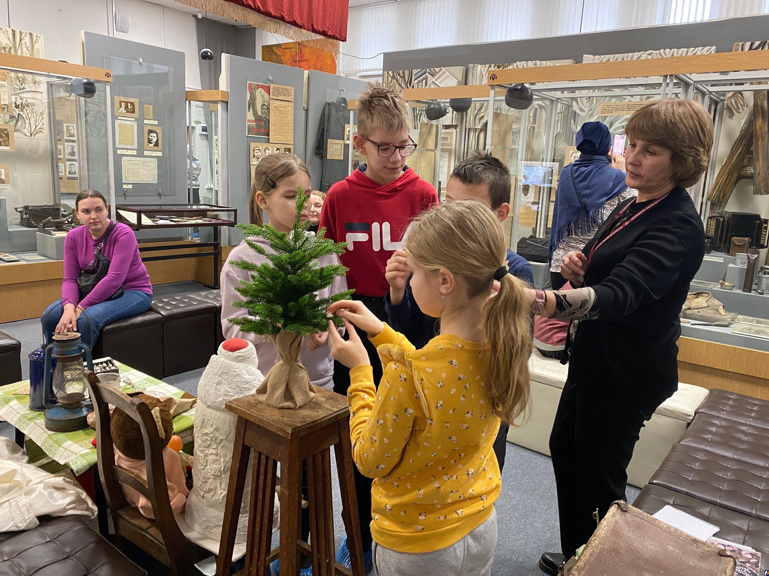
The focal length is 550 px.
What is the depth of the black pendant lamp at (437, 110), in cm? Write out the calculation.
Opposite edges: (424, 110), (447, 110)
True size ≈ 21.1 cm
Apparent size = 447 − 424 = 23 px
Distance from the camera = focal length × true size / apparent size = 550 × 21.1 / 23 = 504.6 cm
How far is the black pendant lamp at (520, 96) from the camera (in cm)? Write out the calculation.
Opposite edges: (505, 96), (533, 96)
True size ≈ 20.9 cm
Apparent size = 533 − 505 = 28 px
Distance from the camera = focal length × true size / apparent size = 550 × 20.9 / 28 = 410.5 cm
